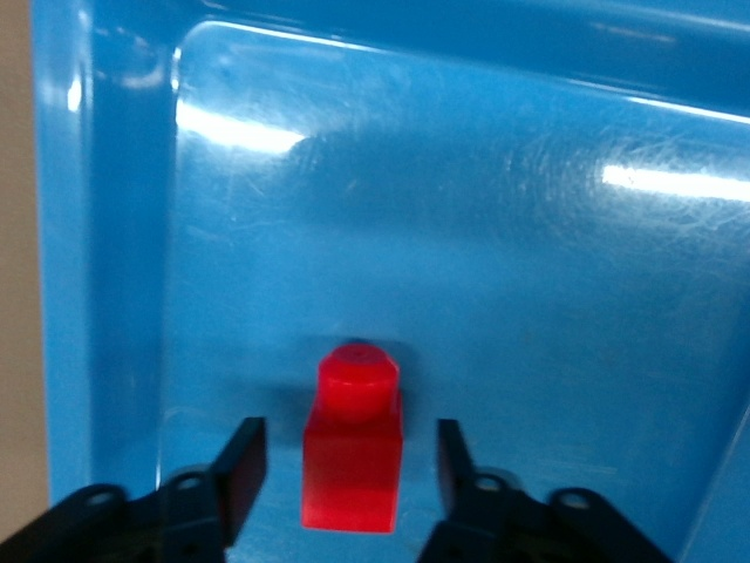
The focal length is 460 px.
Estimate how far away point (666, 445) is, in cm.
17.3
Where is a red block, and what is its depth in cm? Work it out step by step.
Location: (350, 450)
Endpoints: (350, 531), (354, 342)
Apparent span = sqrt((354 - 350)^2 + (531 - 342)^2) = 189 px
Physical span ≈ 6.1 cm
Distance = focal length * physical span / apparent span = 460 * 6.1 / 189 = 14.8 cm
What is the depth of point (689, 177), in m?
0.146
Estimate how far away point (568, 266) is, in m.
0.155
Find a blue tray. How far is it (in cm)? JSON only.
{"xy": [118, 233], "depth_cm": 13.7}
